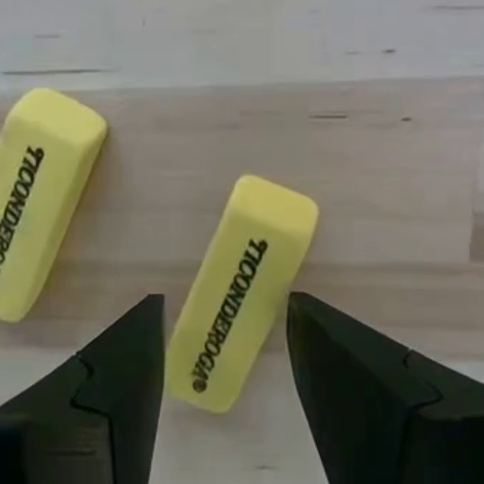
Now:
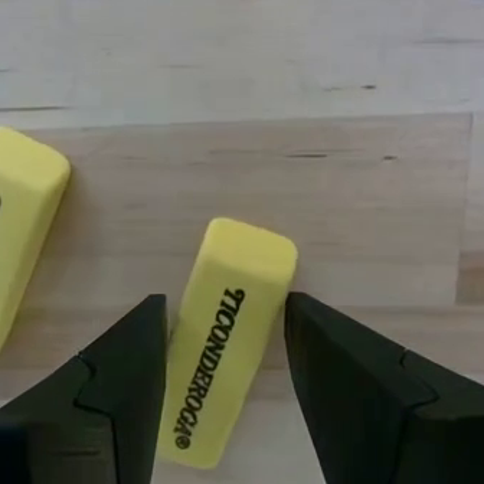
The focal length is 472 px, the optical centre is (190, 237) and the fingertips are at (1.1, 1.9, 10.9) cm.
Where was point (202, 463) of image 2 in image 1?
[217, 406]
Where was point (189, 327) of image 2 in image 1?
[212, 276]
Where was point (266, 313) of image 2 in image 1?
[287, 267]
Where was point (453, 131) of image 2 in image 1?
[468, 94]
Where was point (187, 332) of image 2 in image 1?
[211, 280]
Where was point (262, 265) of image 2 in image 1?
[285, 222]
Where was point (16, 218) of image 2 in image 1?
[56, 171]
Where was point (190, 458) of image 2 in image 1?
[206, 401]
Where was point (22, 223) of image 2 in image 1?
[62, 177]
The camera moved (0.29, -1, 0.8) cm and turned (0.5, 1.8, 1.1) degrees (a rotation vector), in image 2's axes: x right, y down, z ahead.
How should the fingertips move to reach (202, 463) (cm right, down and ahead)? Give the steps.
In image 1: (217, 406)
Lens distortion: small
Without the rotation = (217, 406) rotated by (-0.5, -1.8, -1.1) degrees = (205, 410)
Shift in y = 410 - 463 = -53 px
Pixels from centre = 410 - 237 = 173 px
Depth = (focal length · move down - pixels from centre · move ahead) / shift = (472 · (-1) - 173 · 0.8) / (-53) = (-472 - 138.4) / (-53) = -610.4 / (-53) = 11.5 cm
Right of the camera = (x - centre x) · depth / focal length = (202 - 190) · 11.5 / 472 = 0.3 cm
Down from the camera = (y - centre y) · depth / focal length = (463 - 237) · 11.5 / 472 = 5.5 cm
From the fingertips = (right, down, depth) - fingertips = (0.3, 5.5, 11.5) - (1.1, 1.9, 10.9) = (-0.8, 3.6, 0.6) cm
Would the fingertips close on that exact spot? no
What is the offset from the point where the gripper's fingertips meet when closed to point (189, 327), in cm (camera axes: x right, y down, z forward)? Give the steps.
In image 1: (212, 276)
Lens distortion: small
Without the rotation = (212, 276) rotated by (-0.5, -1.8, -1.1) degrees = (198, 280)
Shift in y = 280 - 327 = -47 px
Pixels from centre = 280 - 237 = 43 px
Depth = (focal length · move down - pixels from centre · move ahead) / shift = (472 · (-1) - 43 · 0.8) / (-47) = (-472 - 34.4) / (-47) = -506.4 / (-47) = 10.8 cm
Right of the camera = (x - centre x) · depth / focal length = (189 - 190) · 10.8 / 472 = 0.0 cm
Down from the camera = (y - centre y) · depth / focal length = (327 - 237) · 10.8 / 472 = 2.1 cm
From the fingertips = (right, down, depth) - fingertips = (0.0, 2.1, 10.8) - (1.1, 1.9, 10.9) = (-1.1, 0.2, -0.1) cm
Would the fingertips close on that exact spot? yes
